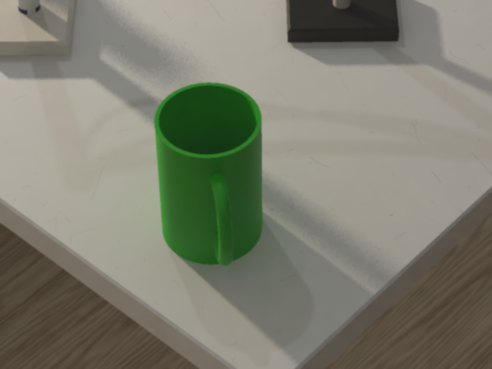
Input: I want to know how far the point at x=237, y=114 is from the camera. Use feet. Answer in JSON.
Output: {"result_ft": 3.7}
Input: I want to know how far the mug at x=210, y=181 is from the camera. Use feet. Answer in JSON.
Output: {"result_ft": 3.6}
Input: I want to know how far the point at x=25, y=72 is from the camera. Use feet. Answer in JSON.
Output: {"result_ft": 4.2}
